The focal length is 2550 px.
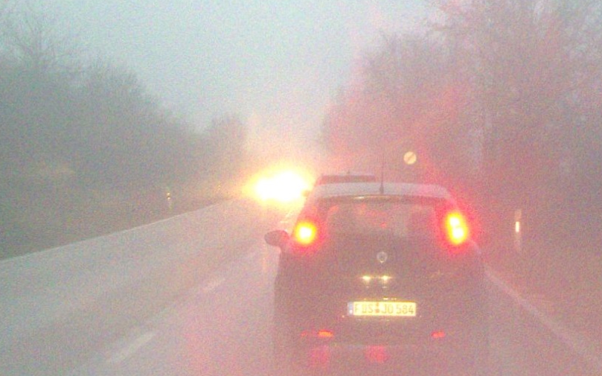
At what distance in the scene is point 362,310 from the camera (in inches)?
732

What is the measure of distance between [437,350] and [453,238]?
83cm

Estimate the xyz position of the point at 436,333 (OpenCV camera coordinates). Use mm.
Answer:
(986, 1056, 18535)

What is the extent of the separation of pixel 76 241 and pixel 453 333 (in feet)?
90.4

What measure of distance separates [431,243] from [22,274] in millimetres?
27498

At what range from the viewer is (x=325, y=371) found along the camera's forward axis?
18582mm

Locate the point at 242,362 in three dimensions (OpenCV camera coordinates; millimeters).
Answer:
(-422, 1247, 18394)

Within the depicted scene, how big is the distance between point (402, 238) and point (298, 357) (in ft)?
3.80

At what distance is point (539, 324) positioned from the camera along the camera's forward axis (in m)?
18.5

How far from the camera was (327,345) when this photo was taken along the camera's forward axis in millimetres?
18626

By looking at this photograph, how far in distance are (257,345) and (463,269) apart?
161 cm

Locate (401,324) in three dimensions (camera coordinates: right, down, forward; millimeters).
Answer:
(729, 989, 18552)

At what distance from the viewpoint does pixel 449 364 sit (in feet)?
60.7

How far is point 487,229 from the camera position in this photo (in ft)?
61.6

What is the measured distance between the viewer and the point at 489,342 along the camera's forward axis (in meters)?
18.5

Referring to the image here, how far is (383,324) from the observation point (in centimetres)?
1855

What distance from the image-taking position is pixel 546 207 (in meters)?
45.8
